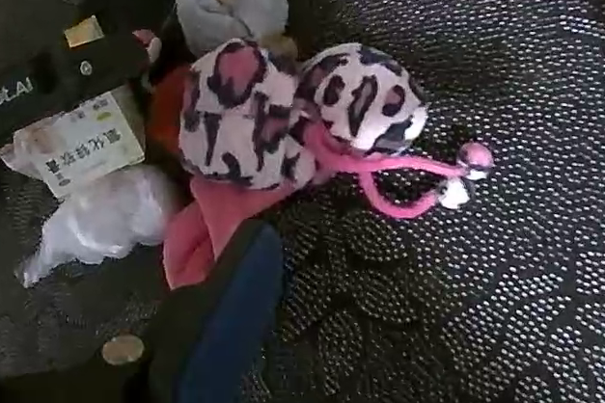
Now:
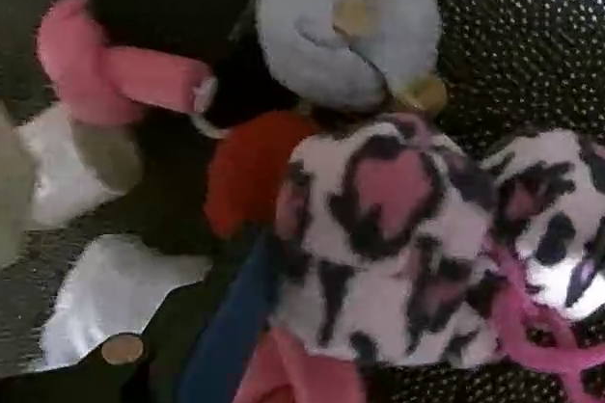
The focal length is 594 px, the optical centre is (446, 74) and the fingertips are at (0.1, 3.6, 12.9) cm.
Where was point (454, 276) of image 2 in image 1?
[279, 116]
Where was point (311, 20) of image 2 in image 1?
out of view
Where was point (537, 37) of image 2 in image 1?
[350, 6]
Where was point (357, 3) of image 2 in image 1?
out of view
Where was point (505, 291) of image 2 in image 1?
[311, 126]
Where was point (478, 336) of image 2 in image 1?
[301, 158]
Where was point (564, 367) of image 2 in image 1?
[358, 168]
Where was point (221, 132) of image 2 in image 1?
[158, 86]
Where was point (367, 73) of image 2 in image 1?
[240, 29]
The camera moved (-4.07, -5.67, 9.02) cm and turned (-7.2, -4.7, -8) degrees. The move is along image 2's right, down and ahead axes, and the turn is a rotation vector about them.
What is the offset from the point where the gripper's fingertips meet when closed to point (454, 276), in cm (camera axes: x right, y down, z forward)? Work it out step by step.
In image 1: (279, 116)
Lens distortion: small
Corrected for the turn = (279, 116) rotated by (7.2, 4.7, 8) degrees = (331, 21)
Shift in y = 21 - 276 = -255 px
Pixels from centre = 21 - 74 = -53 px
Depth = (focal length * move down - pixels from centre * move ahead) / shift = (594 * (-5.67) - (-53) * 9.02) / (-255) = (-3367.98 - (-478.06)) / (-255) = -2889.92 / (-255) = 11.3 cm
Right of the camera ~ 0.2 cm
Down from the camera ~ 4.0 cm
From the fingertips = (right, down, depth) - fingertips = (0.2, 4.0, 11.3) - (0.1, 3.6, 12.9) = (0.1, 0.4, -1.6) cm
Between the fingers? yes
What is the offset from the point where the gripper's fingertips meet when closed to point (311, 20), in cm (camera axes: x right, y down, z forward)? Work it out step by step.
In image 1: out of view, so can't triangulate
Estimated depth ~ 12.7 cm
Right of the camera = (x - centre x) * depth / focal length = (311 - 446) * 12.7 / 594 = -2.9 cm
Down from the camera = (y - centre y) * depth / focal length = (20 - 74) * 12.7 / 594 = -1.2 cm
From the fingertips = (right, down, depth) - fingertips = (-2.9, -1.2, 12.7) - (0.1, 3.6, 12.9) = (-3.0, -4.8, -0.2) cm
Between the fingers? no
